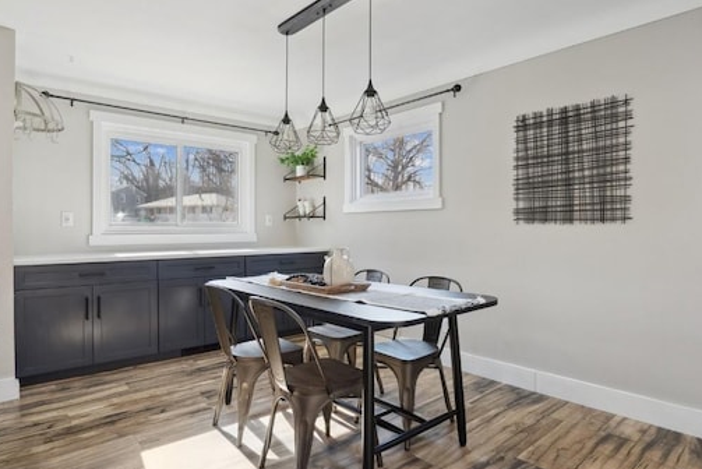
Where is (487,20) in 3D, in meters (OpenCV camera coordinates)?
(0.86, -1.33, 2.77)

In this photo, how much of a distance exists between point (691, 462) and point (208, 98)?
15.1 feet

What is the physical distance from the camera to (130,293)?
368cm

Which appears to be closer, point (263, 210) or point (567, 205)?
point (567, 205)

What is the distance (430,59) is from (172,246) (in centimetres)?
298

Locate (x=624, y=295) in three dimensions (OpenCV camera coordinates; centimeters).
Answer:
(167, 37, 258)

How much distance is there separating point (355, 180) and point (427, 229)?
3.65 feet

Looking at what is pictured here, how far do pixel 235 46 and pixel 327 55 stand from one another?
65 cm

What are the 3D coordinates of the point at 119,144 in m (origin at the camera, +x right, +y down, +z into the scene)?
(-2.11, -0.82, 4.27)

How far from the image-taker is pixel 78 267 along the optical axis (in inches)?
136

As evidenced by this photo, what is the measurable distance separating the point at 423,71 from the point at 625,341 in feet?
8.21

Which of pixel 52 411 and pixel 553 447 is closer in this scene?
pixel 553 447

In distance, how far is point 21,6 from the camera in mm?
2779

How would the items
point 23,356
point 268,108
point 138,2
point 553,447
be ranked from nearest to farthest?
1. point 553,447
2. point 138,2
3. point 23,356
4. point 268,108

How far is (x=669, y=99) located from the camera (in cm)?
241

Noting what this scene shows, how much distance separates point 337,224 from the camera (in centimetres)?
473

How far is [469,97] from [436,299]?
1890 mm

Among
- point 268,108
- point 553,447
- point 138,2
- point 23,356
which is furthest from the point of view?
point 268,108

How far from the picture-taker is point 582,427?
7.96 feet

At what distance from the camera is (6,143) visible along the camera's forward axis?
10.1 ft

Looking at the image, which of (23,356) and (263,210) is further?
(263,210)

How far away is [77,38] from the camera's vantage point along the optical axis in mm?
3168

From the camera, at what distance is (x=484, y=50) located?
10.6ft
